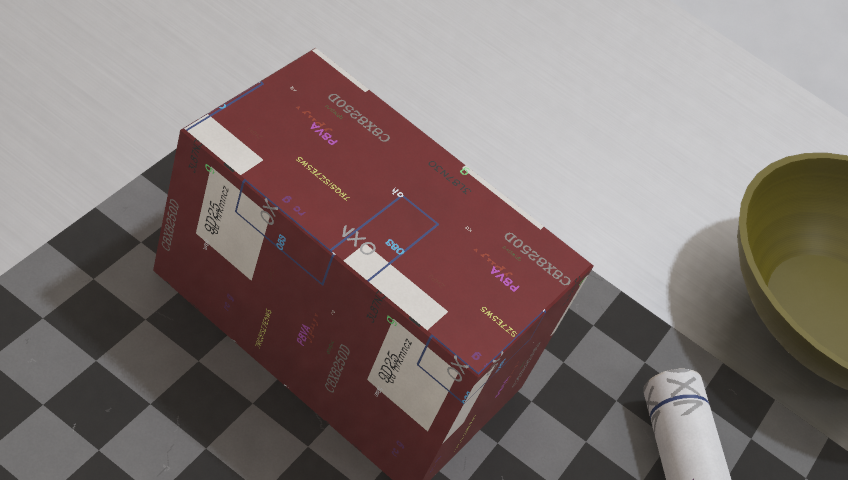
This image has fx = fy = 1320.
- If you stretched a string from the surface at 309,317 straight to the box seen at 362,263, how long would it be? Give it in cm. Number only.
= 3.3
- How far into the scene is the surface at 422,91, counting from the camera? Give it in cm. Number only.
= 54.8
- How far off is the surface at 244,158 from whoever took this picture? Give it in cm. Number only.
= 39.9
